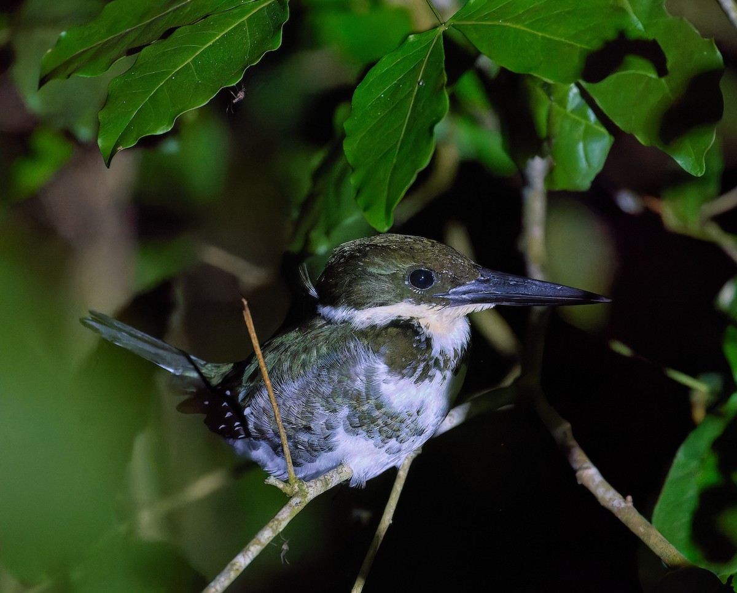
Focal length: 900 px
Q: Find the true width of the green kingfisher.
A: 0.068 meters.
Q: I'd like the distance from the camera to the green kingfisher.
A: 0.297 meters.
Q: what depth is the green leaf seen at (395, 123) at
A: 0.238 meters.
